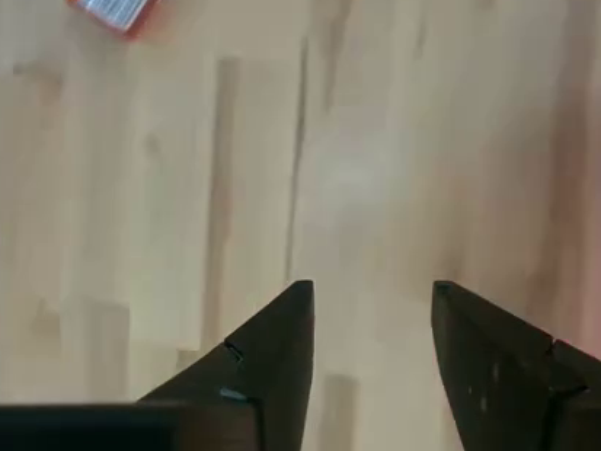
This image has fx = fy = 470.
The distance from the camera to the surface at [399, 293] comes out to 22.9 cm.
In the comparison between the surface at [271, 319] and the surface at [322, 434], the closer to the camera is the surface at [271, 319].
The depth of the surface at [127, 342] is 27.1 cm.
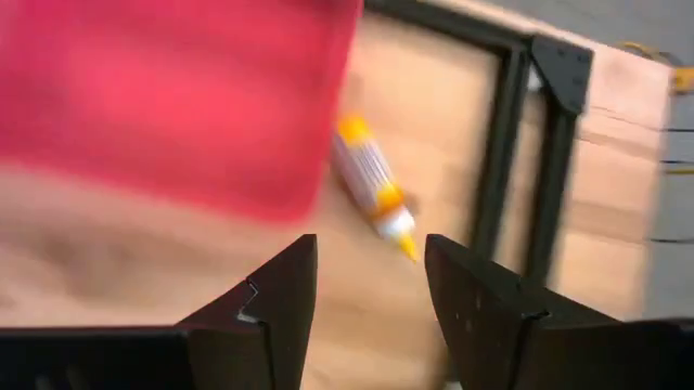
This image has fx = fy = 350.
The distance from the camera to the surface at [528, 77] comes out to 30.0 cm.
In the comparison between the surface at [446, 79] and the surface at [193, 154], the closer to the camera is the surface at [193, 154].
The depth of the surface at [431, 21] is 29.3 cm.
